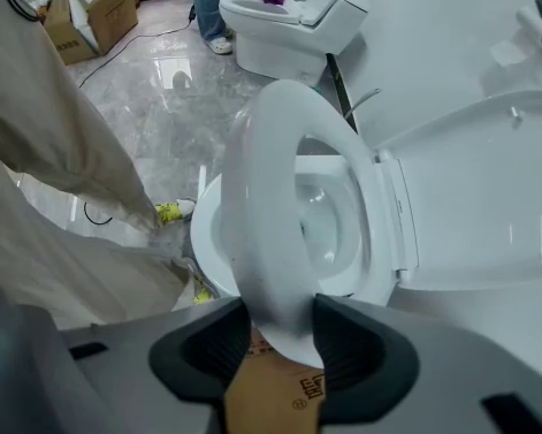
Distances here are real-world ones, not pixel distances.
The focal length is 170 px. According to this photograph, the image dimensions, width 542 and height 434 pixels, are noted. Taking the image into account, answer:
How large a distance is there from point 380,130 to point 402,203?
55.7 cm

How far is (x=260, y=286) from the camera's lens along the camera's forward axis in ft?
0.317

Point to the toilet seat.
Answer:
(272,206)

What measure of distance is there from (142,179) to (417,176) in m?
1.030

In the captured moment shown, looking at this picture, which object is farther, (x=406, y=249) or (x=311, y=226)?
(x=311, y=226)

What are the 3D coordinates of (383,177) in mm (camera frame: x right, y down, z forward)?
(295, -101, 394)

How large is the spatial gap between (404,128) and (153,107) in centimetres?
124.7

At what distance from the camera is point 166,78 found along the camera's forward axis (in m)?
0.786

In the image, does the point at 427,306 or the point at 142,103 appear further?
the point at 142,103

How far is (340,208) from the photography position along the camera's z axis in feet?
1.553

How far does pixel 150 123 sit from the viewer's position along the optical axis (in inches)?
29.00

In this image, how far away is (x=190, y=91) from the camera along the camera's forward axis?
2.636ft

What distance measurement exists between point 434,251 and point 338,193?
11.33 inches

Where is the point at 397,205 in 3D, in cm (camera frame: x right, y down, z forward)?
(31.8, -2.7, 37.2)

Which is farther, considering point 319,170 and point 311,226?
point 311,226

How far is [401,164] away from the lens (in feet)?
1.233

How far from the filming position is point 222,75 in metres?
0.857

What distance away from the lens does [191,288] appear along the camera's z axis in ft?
1.842
